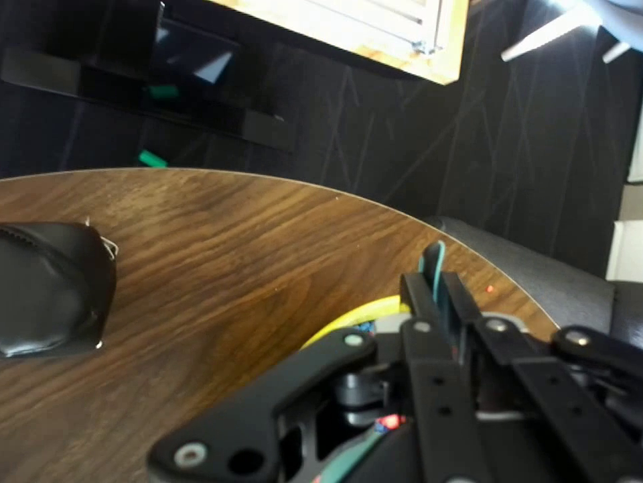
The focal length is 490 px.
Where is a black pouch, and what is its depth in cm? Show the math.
Location: (33, 289)
Opposite edges: (32, 223), (32, 356)
Size in the image = 356 - 223 = 133 px
True size ~ 5.1 cm
Distance from the camera = focal length * true size / size in the image = 490 * 5.1 / 133 = 18.8 cm
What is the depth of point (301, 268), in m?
0.283
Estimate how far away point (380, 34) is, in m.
0.567
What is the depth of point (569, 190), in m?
1.737
